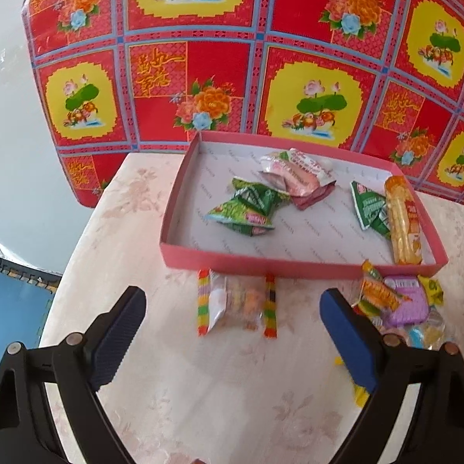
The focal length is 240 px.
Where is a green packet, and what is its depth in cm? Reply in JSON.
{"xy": [246, 213], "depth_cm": 18.9}
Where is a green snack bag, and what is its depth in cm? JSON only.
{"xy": [369, 203], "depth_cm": 21.5}
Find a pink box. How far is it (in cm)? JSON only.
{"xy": [320, 241], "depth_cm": 21.2}
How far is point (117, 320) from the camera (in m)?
0.079
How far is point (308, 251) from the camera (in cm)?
20.4
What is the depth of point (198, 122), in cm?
26.1
